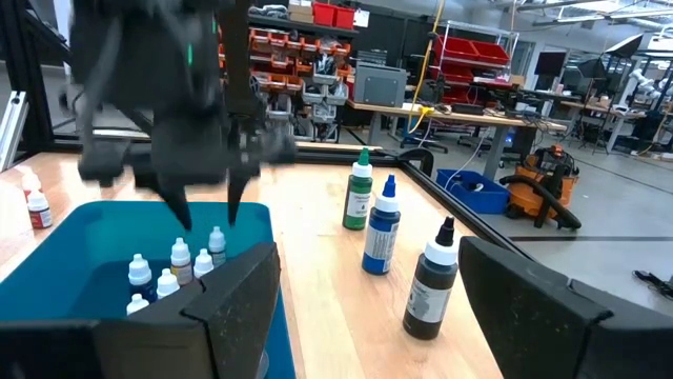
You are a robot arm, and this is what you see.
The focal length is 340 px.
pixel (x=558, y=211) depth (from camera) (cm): 249.6
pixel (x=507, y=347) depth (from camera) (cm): 8.1
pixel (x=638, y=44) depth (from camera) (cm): 425.4
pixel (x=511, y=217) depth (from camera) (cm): 267.6
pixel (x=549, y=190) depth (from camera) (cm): 251.2
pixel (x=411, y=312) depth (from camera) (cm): 31.5
